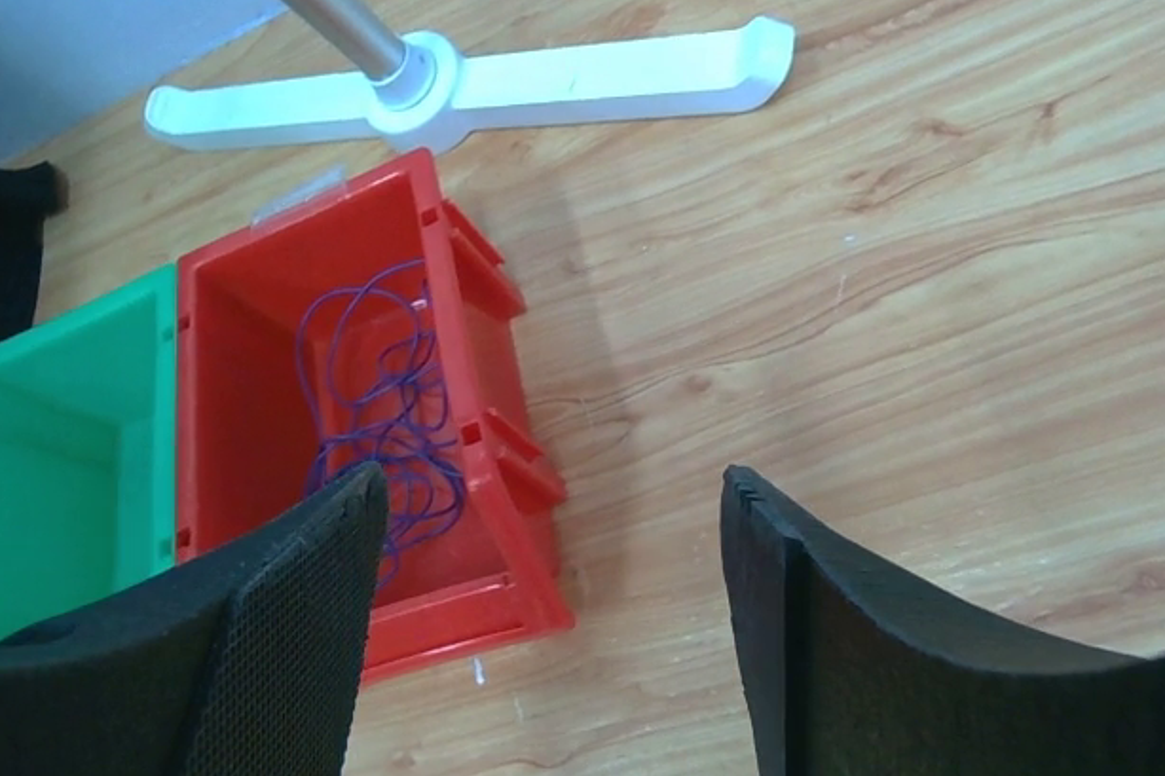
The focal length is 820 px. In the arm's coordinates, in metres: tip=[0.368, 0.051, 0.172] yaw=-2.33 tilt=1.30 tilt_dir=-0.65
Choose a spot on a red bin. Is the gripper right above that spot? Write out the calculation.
Red bin: pixel (469, 598)
Spot straight below the gripper: (731, 611)
Gap right in the image ≈ -0.081 m
Gap up in the image ≈ 0.001 m
Image right, in the arm's axes = (cos(yaw), sin(yaw)) = (cos(-2.33), sin(-2.33)) = (-0.688, -0.725)
Image up, in the arm's axes = (-sin(yaw), cos(yaw)) = (0.725, -0.688)
Move = gap right × image right + gap up × image up = -0.081 × (-0.688, -0.725) + 0.001 × (0.725, -0.688) = (0.056, 0.058) m
Goal = tip + move = (0.368, 0.051) + (0.056, 0.058) = (0.424, 0.109) m
Distance to move = √(0.056² + 0.058²) = 0.081 m
Lined up (within 0.02 m)? 0.081 ≥ 0.02, so no
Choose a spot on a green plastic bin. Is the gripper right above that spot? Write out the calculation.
Green plastic bin: pixel (55, 526)
Spot straight below the gripper: (731, 611)
Gap right in the image ≈ -0.298 m
Gap up in the image ≈ 0.044 m
Image right, in the arm's axes = (cos(yaw), sin(yaw)) = (cos(-2.33), sin(-2.33)) = (-0.688, -0.725)
Image up, in the arm's axes = (-sin(yaw), cos(yaw)) = (0.725, -0.688)
Move = gap right × image right + gap up × image up = -0.298 × (-0.688, -0.725) + 0.044 × (0.725, -0.688) = (0.237, 0.186) m
Goal = tip + move = (0.368, 0.051) + (0.237, 0.186) = (0.605, 0.237) m
Distance to move = √(0.237² + 0.186²) = 0.301 m
Lined up (within 0.02 m)? 0.301 ≥ 0.02, so no
